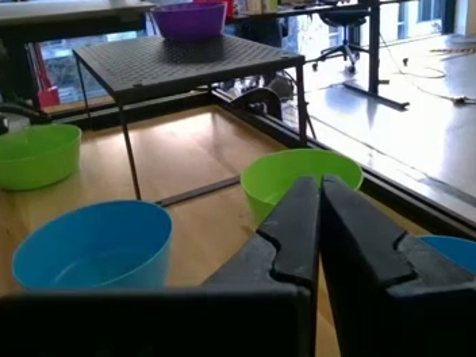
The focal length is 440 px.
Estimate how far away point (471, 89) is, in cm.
365.5
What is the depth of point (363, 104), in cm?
349.0
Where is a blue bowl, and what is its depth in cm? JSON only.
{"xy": [99, 248], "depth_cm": 39.5}
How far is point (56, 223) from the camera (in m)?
0.377
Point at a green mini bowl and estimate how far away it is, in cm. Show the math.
Pixel: (273, 172)
Endpoints: (246, 195), (349, 158)
Span in pixels = √((349 − 246)² + (195 − 158)²) = 109 px
True span ≈ 11.4 cm
Distance from the camera = focal length × true span / span in pixels = 440 × 11.4 / 109 = 46.0 cm
